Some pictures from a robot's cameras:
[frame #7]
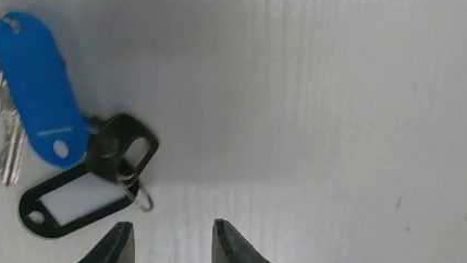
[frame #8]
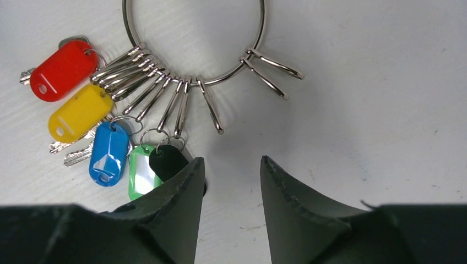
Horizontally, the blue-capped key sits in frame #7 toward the left.
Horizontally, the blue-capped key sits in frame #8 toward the left.
